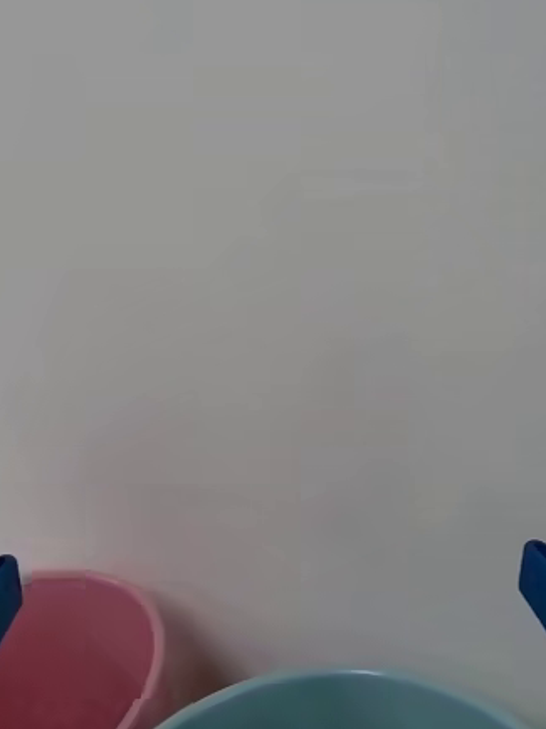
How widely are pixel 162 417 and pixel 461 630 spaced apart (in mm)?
150

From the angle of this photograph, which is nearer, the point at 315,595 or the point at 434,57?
the point at 434,57

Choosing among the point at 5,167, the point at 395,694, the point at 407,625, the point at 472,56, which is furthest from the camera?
the point at 5,167

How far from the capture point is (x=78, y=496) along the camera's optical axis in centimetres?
35.0

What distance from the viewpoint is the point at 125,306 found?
0.932 ft

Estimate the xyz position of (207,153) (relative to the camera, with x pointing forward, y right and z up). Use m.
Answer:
(0.237, -0.023, 0.075)

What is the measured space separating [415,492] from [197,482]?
104mm

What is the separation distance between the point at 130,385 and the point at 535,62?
203mm

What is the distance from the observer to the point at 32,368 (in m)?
0.336

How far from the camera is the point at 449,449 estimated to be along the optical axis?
0.726 feet

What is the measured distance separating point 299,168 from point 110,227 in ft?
0.311

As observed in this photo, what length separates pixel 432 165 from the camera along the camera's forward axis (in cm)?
19.5

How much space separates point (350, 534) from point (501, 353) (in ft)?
0.318

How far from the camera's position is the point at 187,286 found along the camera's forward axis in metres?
0.261

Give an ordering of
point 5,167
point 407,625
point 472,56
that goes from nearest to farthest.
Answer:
point 472,56
point 407,625
point 5,167

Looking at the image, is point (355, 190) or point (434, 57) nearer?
point (434, 57)

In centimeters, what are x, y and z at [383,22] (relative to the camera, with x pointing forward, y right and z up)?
(19.1, 3.2, 9.8)

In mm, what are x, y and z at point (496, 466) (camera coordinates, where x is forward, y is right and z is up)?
(214, 72, -33)

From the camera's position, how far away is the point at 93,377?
1.020 feet

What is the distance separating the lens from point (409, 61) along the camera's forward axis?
0.624 ft

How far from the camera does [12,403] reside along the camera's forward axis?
0.356 metres

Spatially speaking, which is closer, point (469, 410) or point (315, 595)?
point (469, 410)

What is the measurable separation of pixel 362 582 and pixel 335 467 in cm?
5.0
